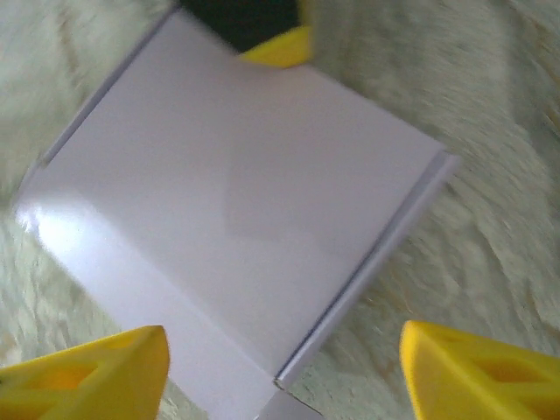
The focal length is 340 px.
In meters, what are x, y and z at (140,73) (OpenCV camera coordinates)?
(-0.088, -0.085, 0.211)

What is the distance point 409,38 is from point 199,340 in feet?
0.746

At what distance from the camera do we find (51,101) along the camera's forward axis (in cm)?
27.9

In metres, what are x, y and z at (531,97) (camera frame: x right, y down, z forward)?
(0.150, -0.068, 0.203)

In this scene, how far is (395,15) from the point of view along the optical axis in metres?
0.231

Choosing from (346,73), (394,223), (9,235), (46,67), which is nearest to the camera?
(394,223)

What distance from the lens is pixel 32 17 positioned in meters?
0.300

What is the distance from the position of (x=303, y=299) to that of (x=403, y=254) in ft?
0.236

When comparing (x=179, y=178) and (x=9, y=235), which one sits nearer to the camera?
(x=179, y=178)

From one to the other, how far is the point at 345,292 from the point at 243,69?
0.136 m

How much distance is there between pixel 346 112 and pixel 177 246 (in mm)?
116

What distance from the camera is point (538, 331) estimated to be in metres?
0.180

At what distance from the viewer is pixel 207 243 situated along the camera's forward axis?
182 mm

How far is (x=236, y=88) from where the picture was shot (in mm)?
196

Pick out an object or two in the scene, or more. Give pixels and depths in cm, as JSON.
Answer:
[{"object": "box", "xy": [237, 201], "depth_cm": 18.3}]

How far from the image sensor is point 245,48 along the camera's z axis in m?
0.161

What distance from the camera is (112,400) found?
6.6cm

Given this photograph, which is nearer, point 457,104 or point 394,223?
point 394,223
